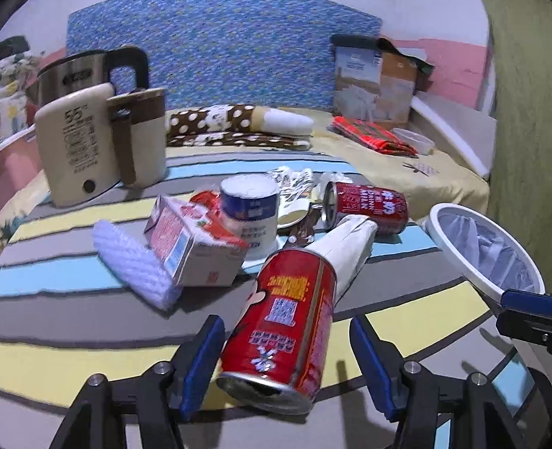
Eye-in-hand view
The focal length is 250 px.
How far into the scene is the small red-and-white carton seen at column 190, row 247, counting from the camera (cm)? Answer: about 13.6 centimetres
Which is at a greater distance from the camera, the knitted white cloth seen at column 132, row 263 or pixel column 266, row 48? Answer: pixel column 266, row 48
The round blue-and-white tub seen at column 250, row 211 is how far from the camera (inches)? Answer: about 7.1 inches
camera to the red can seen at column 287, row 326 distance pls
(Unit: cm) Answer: about 10.2 centimetres
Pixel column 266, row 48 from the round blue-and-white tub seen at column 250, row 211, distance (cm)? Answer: about 139.2 centimetres
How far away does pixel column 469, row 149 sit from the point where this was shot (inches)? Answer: about 34.9 inches
